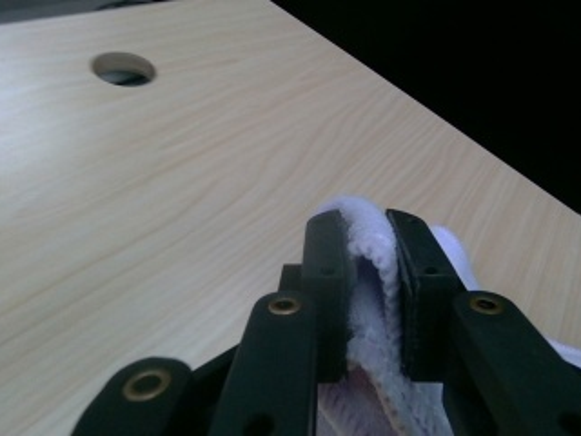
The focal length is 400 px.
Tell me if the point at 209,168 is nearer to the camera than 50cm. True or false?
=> True.
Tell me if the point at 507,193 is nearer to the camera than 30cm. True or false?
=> False.
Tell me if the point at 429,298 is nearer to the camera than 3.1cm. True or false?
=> False.
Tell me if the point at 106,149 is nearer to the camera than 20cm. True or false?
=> False.
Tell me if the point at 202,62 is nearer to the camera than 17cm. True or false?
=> False.
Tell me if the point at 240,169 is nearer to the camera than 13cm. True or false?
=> False.
